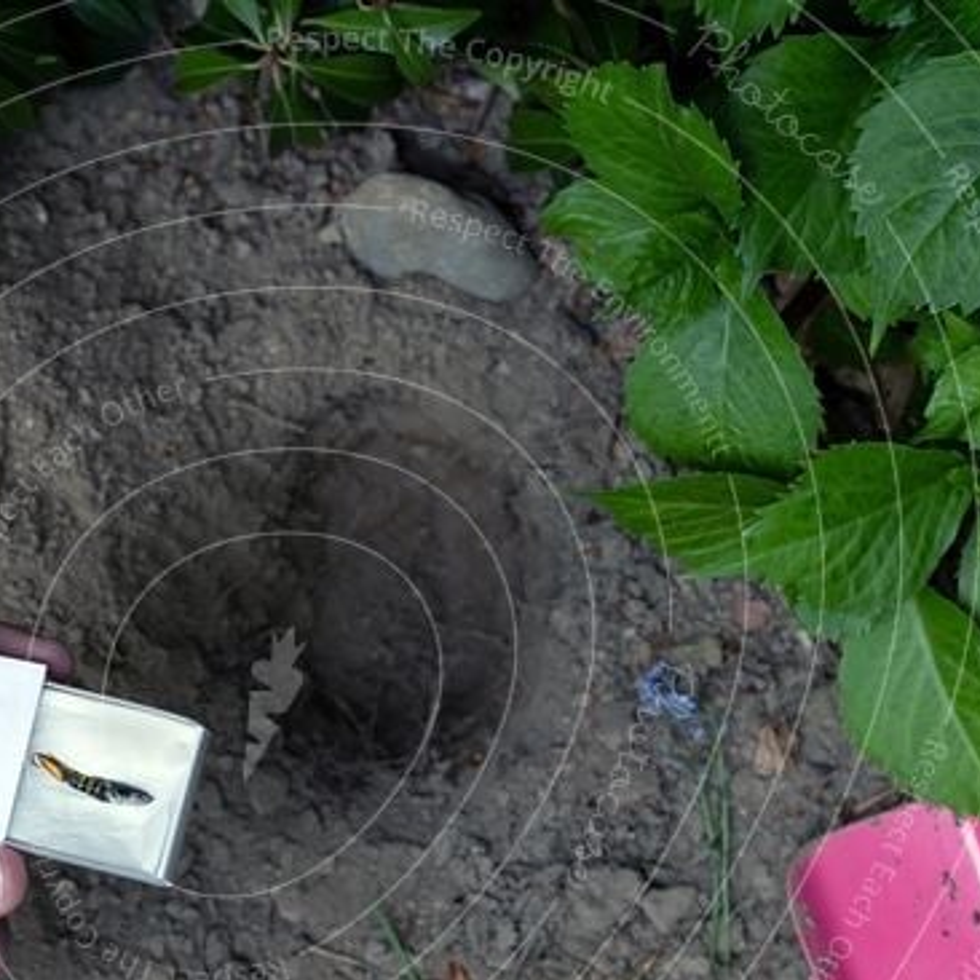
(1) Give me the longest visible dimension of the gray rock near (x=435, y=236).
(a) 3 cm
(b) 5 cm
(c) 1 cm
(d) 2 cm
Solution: b
